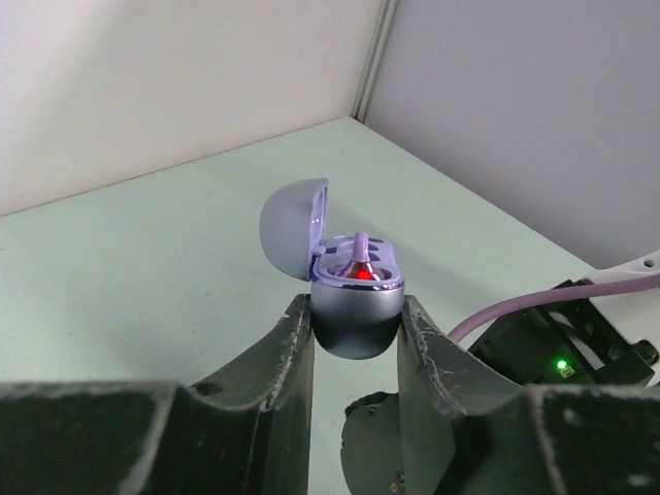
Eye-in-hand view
<question>The lavender charging case near (354, 301) or the spot at (299, 451): which one is nearer the camera?
(A) the lavender charging case near (354, 301) (B) the spot at (299, 451)</question>
<answer>(B)</answer>
<question>The spot at (114, 316) or the spot at (539, 277): which one is nearer the camera?
(A) the spot at (539, 277) (B) the spot at (114, 316)</question>
<answer>(B)</answer>
<question>The spot at (397, 199) or the spot at (125, 290): which one is nearer the camera?
(A) the spot at (125, 290) (B) the spot at (397, 199)</question>
<answer>(A)</answer>
<question>The spot at (414, 342) or the spot at (621, 48): which one is nearer the camera?
(A) the spot at (414, 342) (B) the spot at (621, 48)</question>
<answer>(A)</answer>
<question>Can you measure the spot at (414, 342) to the lavender charging case near (354, 301)?</question>
<answer>0.024 m</answer>
